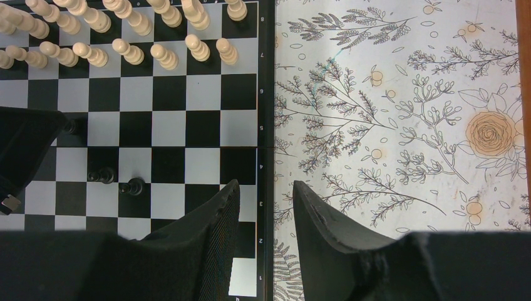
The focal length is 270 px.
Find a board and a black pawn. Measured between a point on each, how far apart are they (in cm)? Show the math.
Board: pixel (176, 125), depth ~ 24.1 cm
Black pawn: pixel (131, 188), depth ~ 23.6 cm
Difference across the image ~ 6.7 cm
Depth difference = 24.1 - 23.6 = 0.5 cm
Total distance = sqrt(difference across the image**2 + depth difference**2) = sqrt(6.7**2 + 0.5**2) = 6.7 cm
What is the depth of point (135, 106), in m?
0.245
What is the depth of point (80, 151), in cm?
25.0
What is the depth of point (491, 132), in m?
0.231
